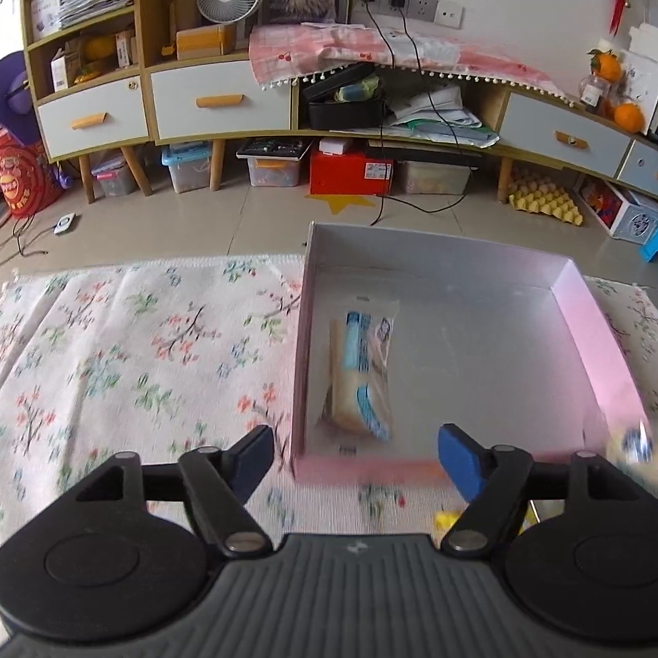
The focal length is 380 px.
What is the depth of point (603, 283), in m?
0.373
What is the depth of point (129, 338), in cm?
25.6
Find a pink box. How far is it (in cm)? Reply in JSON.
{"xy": [597, 333], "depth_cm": 27.7}
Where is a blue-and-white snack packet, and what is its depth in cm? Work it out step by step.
Pixel: (362, 372)
Opposite edges: (329, 375), (386, 375)
Size in pixels = 386 - 329 = 57 px
Physical size ≈ 3.6 cm
Distance from the camera = focal length · physical size / size in pixels = 380 · 3.6 / 57 = 24.0 cm
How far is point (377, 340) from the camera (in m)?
0.253
